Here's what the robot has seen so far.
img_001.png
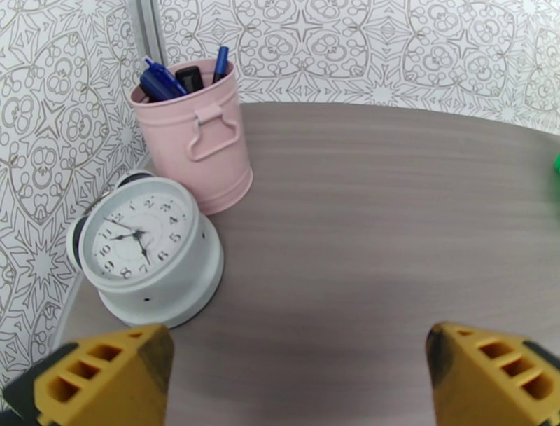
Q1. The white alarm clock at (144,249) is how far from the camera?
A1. approx. 17.9 centimetres

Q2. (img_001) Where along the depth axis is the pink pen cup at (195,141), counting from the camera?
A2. approx. 20.4 centimetres

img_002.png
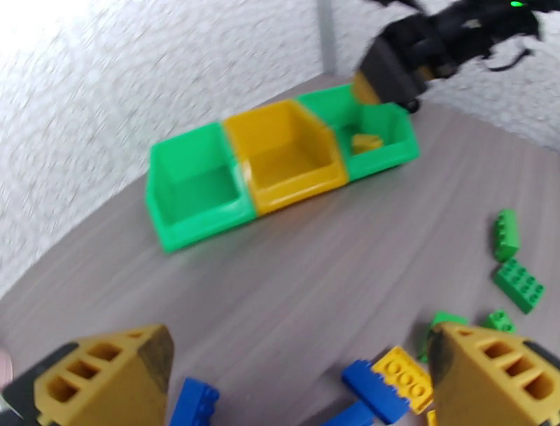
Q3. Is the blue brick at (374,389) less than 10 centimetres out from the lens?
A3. no

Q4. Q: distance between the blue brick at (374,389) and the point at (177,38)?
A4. approx. 60.9 centimetres

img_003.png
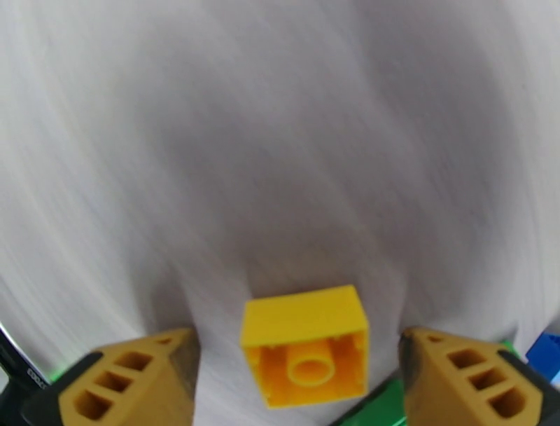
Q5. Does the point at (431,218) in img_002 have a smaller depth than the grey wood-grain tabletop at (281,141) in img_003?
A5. no

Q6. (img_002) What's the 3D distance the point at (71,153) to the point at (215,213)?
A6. approx. 33.0 centimetres

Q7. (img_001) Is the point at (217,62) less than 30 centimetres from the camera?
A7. yes

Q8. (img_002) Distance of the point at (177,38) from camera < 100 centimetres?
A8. yes

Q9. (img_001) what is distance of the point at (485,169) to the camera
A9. approx. 29.1 centimetres

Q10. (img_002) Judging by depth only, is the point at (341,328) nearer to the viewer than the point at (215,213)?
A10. yes

